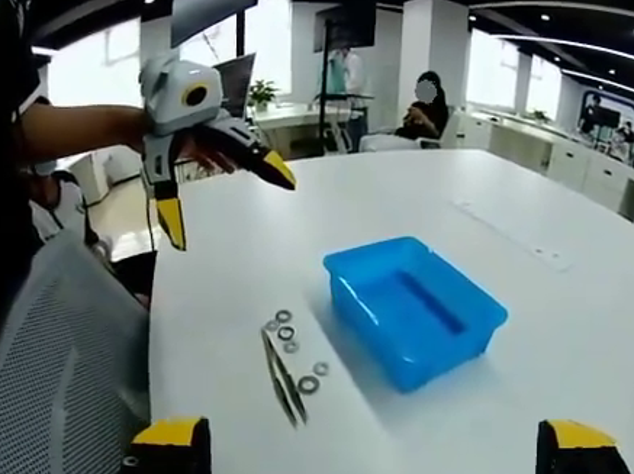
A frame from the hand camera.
Work out which of the point at column 608, row 190 and the point at column 499, row 270 is closer to the camera. Answer: point at column 499, row 270
I need to know: is the point at column 176, row 396 over 100mm from the camera? Answer yes or no. Answer: yes
i need the depth for the point at column 116, row 238
I need it in mm. Answer: 2389
How far would I have to move to get from the point at column 116, row 238 to the point at column 499, row 270 in a straight line? I need it in mm. Answer: 2914
If I'm looking through this camera, how far away is the point at column 343, row 319? I need it in mm. Answer: 322
Out of the point at column 562, row 141 and the point at column 422, row 418, which one is the farther away? Answer: point at column 562, row 141
